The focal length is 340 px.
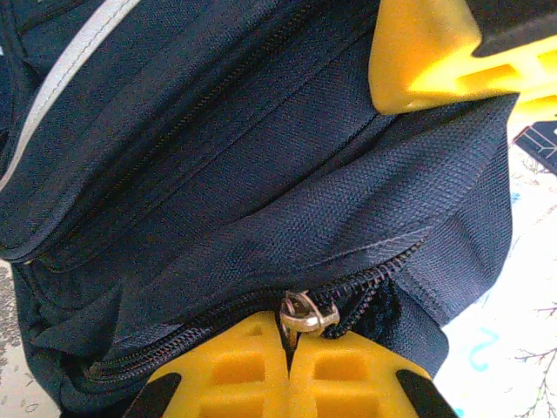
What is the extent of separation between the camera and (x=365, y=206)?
72 millimetres

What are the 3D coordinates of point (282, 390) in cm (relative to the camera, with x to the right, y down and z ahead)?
(0.0, 3.2, 6.0)

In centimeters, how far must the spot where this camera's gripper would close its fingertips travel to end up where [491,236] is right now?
6.5

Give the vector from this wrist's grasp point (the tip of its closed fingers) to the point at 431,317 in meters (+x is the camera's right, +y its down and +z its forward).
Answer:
(0.042, -0.003, 0.005)

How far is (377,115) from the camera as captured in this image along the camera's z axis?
0.09m

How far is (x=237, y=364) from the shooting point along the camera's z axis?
72mm

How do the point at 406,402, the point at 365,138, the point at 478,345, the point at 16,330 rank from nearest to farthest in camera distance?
the point at 406,402, the point at 365,138, the point at 478,345, the point at 16,330

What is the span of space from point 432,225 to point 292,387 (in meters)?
0.04

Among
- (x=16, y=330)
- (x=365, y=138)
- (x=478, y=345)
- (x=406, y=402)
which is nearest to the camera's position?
(x=406, y=402)

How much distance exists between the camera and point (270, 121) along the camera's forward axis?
0.325ft

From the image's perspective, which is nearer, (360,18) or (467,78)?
(467,78)

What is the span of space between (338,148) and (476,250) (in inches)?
2.01

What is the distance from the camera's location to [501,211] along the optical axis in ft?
0.31

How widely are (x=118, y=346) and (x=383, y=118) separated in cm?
9.8

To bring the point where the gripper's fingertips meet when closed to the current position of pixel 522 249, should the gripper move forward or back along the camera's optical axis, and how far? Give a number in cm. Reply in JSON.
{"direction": "forward", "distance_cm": 11.0}

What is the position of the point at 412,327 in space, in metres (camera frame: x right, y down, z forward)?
(0.035, 0.032, 0.091)

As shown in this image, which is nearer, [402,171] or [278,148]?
[402,171]

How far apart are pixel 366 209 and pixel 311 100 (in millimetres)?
39

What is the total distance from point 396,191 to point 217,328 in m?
0.06

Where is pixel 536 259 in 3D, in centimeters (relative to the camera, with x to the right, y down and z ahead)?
(15.3, 3.0, 20.1)

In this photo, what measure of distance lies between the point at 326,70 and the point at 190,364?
0.08 metres

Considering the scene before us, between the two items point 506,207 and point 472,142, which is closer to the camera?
point 472,142

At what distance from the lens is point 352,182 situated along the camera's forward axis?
0.244 ft

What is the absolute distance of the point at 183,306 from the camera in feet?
0.29

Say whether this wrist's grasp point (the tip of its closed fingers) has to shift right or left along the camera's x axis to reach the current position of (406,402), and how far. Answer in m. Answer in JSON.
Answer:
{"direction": "right", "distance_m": 0.019}

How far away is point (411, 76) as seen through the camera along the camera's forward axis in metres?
0.07

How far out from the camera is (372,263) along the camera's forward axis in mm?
72
